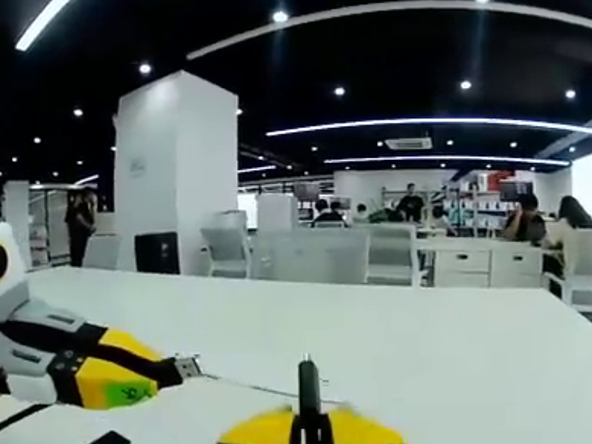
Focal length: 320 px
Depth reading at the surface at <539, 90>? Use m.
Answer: About 3.22 meters from the camera.
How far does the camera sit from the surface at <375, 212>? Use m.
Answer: It's roughly 5.39 meters from the lens.
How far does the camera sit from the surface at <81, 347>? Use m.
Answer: The depth is 0.16 meters.
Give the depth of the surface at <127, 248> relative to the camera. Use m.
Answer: The camera is 3.19 meters from the surface at <127, 248>.
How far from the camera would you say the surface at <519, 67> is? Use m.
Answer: 2.87 meters.
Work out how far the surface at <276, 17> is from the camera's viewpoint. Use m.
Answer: Depth: 2.20 meters.
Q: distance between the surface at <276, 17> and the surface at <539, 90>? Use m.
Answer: Estimated: 3.63 meters.
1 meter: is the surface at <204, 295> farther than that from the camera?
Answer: No.
